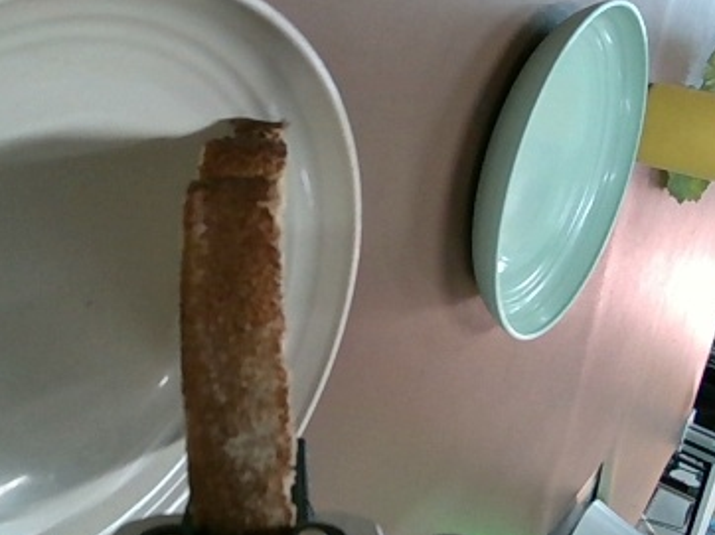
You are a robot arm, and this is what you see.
quick q: point [623, 182] farther from cam than point [317, 8]?
A) Yes
B) No
Answer: A
quick q: point [239, 399] farther from cam than point [510, 68]?
A) Yes
B) No
Answer: B
quick q: point [234, 271] farther from cam than point [577, 152]?
A) Yes
B) No
Answer: B
Compute the depth of point [597, 383] in camera coordinates.
A) 77 cm
B) 153 cm
Answer: A
Roughly how far is point [623, 182] from point [239, 399] in the actual scene?
A) 45 cm
B) 27 cm
Answer: A
